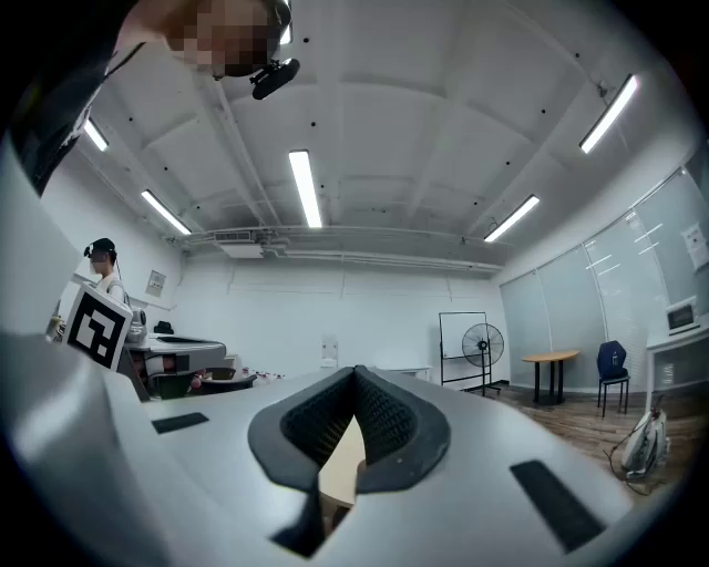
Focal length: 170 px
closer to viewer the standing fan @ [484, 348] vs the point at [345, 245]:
the standing fan @ [484, 348]
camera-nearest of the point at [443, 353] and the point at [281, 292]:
the point at [443, 353]
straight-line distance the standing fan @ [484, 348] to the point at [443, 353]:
0.8 meters
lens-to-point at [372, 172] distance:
2.4 meters
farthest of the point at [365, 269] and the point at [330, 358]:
the point at [365, 269]
